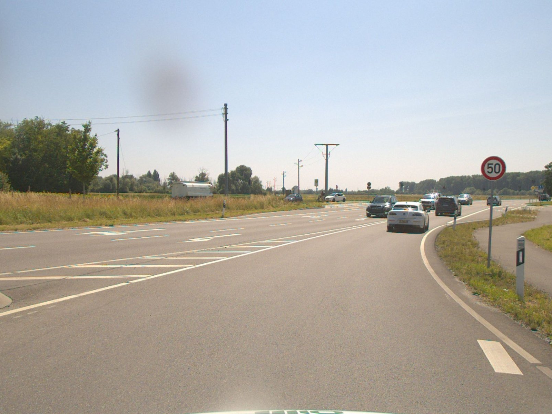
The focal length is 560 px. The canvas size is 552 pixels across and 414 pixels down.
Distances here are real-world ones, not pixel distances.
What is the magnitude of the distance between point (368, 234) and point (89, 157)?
694 inches

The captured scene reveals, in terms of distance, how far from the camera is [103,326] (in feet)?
21.1

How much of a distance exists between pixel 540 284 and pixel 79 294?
9.73 m

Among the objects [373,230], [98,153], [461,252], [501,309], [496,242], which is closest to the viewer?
[501,309]

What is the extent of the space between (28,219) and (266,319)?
1974cm

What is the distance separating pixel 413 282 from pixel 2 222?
1817 centimetres

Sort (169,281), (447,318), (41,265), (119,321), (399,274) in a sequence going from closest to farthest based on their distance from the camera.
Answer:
1. (119,321)
2. (447,318)
3. (169,281)
4. (41,265)
5. (399,274)

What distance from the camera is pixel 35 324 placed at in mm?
6440

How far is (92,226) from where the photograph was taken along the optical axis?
2395 cm

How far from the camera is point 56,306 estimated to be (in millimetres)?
7398

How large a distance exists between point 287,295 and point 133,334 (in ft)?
10.7

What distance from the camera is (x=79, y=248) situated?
48.2 feet

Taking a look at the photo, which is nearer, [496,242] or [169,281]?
[169,281]

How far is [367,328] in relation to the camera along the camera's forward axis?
6.91 m

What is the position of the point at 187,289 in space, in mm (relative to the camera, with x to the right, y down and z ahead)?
(-1434, 1278, 9019)

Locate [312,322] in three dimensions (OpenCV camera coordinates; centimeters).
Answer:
(46, 139, 710)

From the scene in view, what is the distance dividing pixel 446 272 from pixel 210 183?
58468mm

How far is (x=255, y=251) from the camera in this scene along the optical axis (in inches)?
612

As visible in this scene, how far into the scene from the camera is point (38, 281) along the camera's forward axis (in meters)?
9.25

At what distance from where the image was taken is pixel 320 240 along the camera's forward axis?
790 inches

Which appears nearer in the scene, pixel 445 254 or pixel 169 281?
pixel 169 281

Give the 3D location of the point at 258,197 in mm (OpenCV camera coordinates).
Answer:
(-1637, -877, 52028)

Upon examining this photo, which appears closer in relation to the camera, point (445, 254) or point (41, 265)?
point (41, 265)
